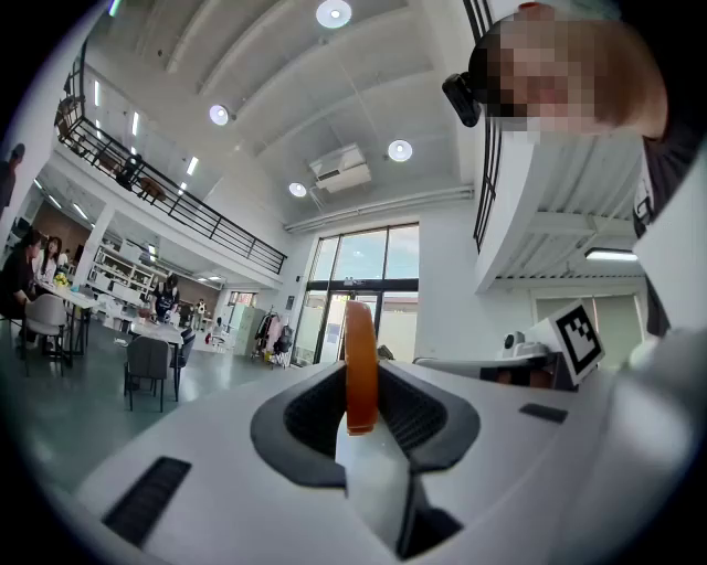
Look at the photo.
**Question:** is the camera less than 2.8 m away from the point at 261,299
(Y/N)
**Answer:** N

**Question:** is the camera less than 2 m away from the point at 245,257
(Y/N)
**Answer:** N

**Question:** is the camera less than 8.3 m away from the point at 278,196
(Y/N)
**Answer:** Y

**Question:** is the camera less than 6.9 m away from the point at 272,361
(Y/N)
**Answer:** Y

